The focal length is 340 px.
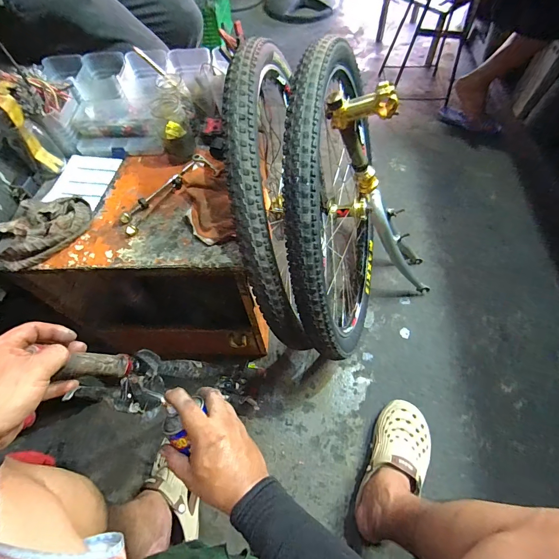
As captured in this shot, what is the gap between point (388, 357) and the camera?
93.5cm

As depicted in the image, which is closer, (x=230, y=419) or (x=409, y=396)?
(x=230, y=419)

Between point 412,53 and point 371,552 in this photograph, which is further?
point 412,53

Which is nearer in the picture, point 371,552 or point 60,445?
point 371,552

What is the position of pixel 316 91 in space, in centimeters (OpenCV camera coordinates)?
(5.2, -26.9, 48.3)

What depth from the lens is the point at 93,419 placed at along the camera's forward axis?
35.12 inches

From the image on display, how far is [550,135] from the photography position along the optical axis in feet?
3.821

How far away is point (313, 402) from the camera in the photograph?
2.897ft

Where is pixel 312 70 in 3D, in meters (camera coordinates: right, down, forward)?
(0.048, -0.306, 0.496)

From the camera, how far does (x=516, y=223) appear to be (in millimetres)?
1133

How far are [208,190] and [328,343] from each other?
342 millimetres

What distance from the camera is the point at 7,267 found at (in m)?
0.555

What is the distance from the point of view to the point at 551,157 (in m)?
1.155

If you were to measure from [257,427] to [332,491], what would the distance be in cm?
22.3

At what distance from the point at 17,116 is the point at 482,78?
1.464 meters

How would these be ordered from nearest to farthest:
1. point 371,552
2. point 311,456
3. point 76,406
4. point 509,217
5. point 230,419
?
point 230,419 < point 371,552 < point 311,456 < point 76,406 < point 509,217

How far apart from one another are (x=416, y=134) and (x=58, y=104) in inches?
50.84

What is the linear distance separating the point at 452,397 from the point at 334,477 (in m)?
0.362

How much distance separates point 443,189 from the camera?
4.122 ft

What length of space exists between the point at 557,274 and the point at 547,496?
0.632 m

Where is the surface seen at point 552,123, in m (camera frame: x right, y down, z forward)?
(0.933, -0.533, 1.157)

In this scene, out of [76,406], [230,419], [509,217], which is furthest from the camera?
[509,217]

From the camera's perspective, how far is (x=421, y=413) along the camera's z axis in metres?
0.818
